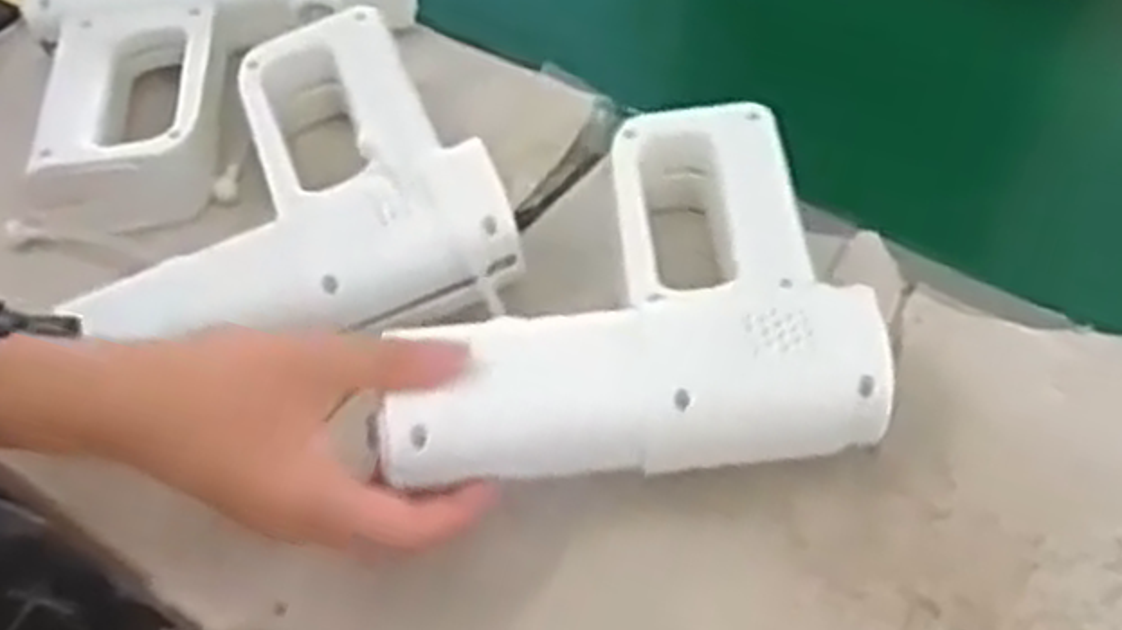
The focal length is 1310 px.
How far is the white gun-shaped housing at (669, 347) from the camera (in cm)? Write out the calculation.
Opposite edges: (381, 403), (892, 403)
Actual size ≈ 22.5 cm
Size in the image = 892 − 381 = 511 px
Depth = focal length × actual size ÷ size in the image = 1310 × 22.5 ÷ 511 = 57.7 cm
